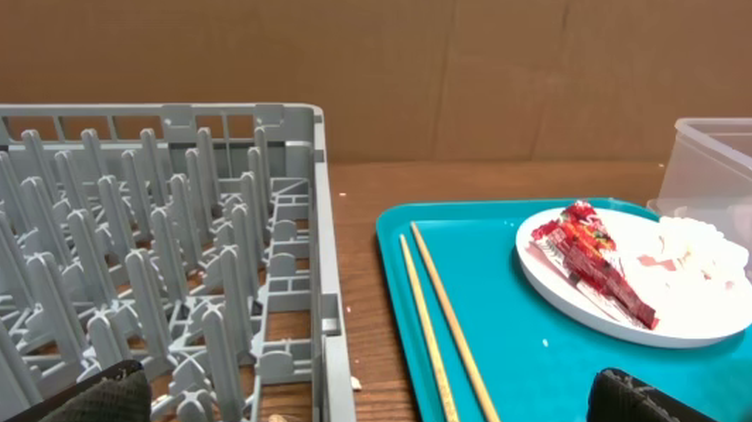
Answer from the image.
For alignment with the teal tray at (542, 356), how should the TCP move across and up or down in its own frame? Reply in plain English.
The sideways and vertical offset from the gripper's axis to the teal tray at (542, 356) is 120 mm to the right and 154 mm down.

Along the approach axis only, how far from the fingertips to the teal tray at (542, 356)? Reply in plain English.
The gripper's remaining advance to be level with the teal tray at (542, 356) is 178 mm.

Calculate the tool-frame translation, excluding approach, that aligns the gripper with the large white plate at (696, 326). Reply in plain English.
The sideways and vertical offset from the gripper's axis to the large white plate at (696, 326) is 248 mm to the right and 151 mm down.

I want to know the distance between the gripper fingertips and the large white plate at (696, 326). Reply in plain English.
Right now, the large white plate at (696, 326) is 357 mm from the gripper tips.

